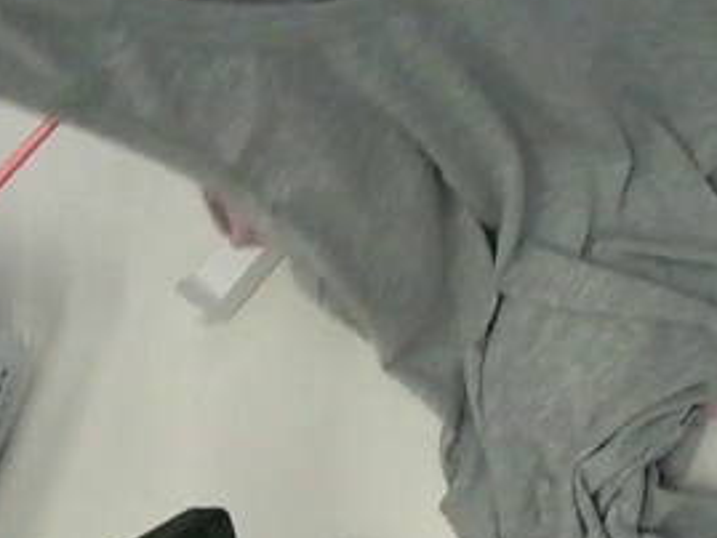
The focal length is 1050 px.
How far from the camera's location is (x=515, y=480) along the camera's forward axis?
20.63 inches

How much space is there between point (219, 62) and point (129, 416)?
0.370 meters

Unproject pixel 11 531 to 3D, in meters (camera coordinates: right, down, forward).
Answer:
(-0.224, 0.173, 0.711)

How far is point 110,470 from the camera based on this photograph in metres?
0.694

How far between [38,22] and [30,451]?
448mm

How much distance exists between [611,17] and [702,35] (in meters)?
0.052

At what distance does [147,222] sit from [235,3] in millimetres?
394

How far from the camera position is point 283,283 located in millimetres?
690

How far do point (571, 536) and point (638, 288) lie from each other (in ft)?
0.417

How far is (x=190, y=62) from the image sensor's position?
38.6 cm

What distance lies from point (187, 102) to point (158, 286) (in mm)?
358

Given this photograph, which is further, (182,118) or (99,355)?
(99,355)

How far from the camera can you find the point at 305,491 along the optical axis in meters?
0.619

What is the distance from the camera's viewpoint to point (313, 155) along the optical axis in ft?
1.438

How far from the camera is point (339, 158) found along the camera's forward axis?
44.8cm

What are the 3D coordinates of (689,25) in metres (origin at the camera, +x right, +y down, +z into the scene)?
(0.159, -0.117, 0.498)

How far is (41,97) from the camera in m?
0.363

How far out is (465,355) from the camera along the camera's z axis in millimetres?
550

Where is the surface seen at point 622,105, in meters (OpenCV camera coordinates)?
(0.133, -0.083, 0.525)
